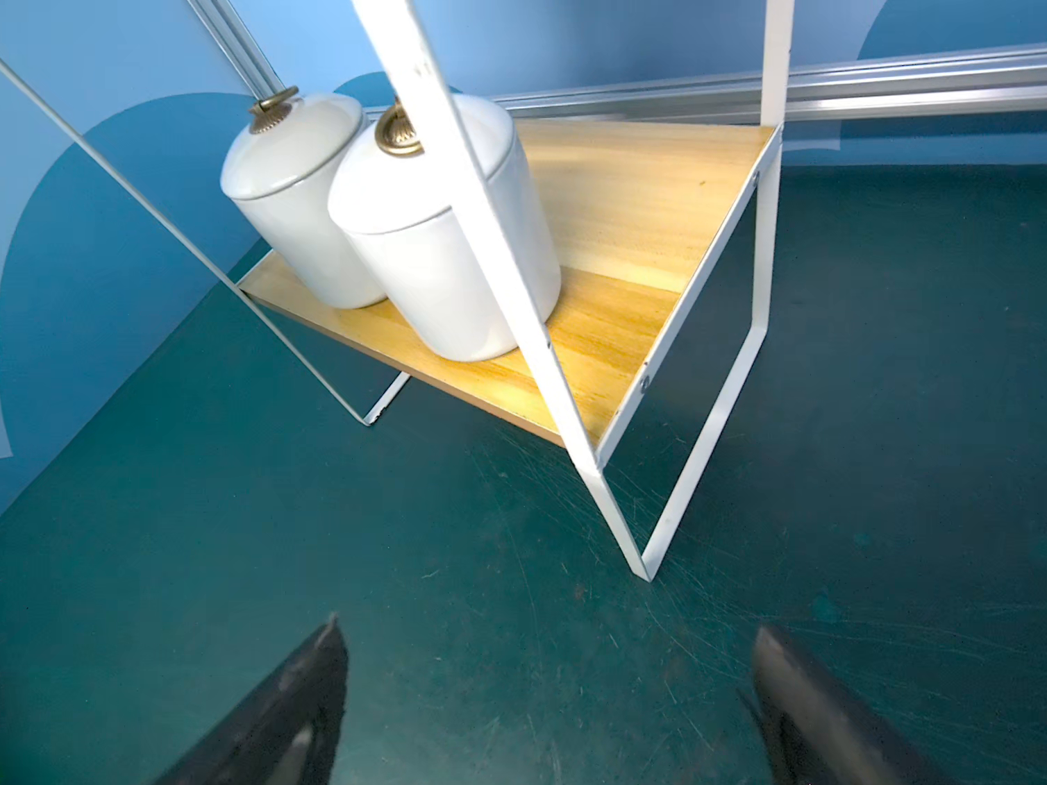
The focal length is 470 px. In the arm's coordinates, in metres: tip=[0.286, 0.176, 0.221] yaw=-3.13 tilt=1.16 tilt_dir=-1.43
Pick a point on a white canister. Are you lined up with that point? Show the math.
White canister: at (287, 151)
Going straight down, the gripper lands at: (647, 750)
Gap right in the image ≈ -0.109 m
Gap up in the image ≈ 0.191 m
Image right, in the arm's axes = (cos(yaw), sin(yaw)) = (cos(-3.13), sin(-3.13)) = (-1.000, -0.012)
Image up, in the arm's axes = (-sin(yaw), cos(yaw)) = (0.012, -1.000)
Move = gap right × image right + gap up × image up = -0.109 × (-1.000, -0.012) + 0.191 × (0.012, -1.000) = (0.111, -0.190) m
Goal = tip + move = (0.286, 0.176) + (0.111, -0.190) = (0.397, -0.014) m
Distance to move = √(0.111² + (-0.190)²) = 0.220 m
Lined up (within 0.02 m)? 0.220 ≥ 0.02, so no
